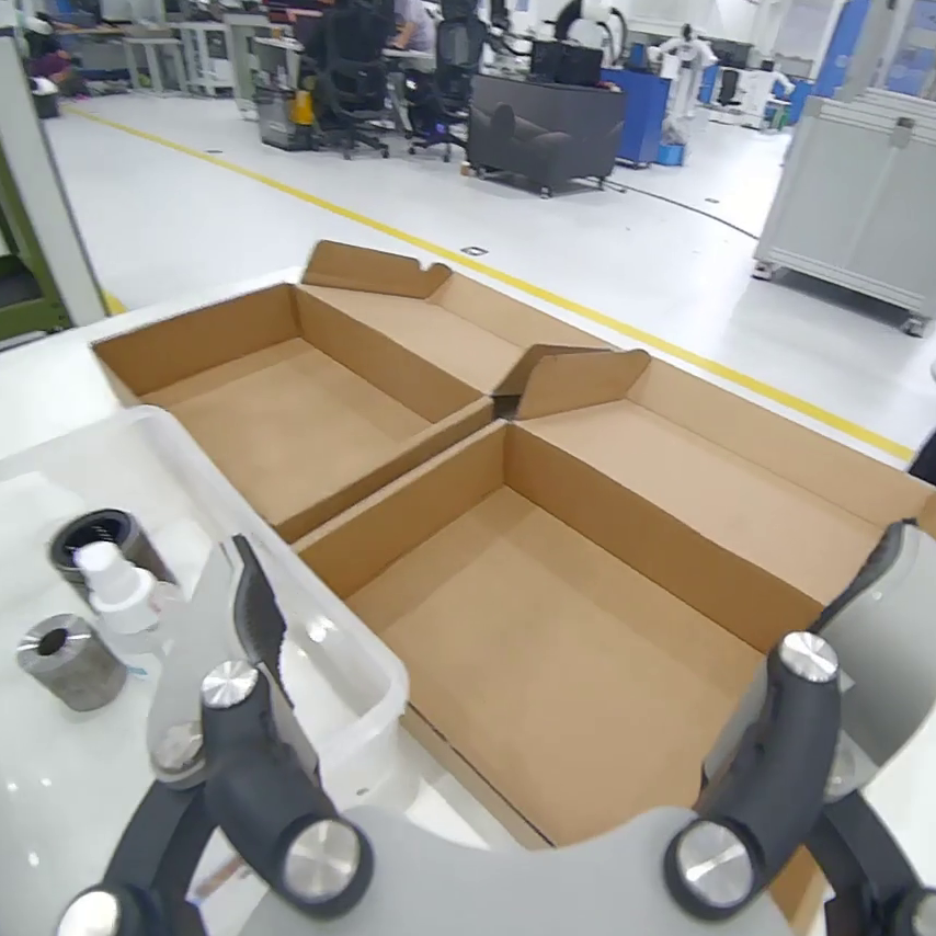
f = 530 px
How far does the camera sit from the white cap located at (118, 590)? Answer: It's about 23.5 cm away.
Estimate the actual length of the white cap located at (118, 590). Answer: around 4.5 cm
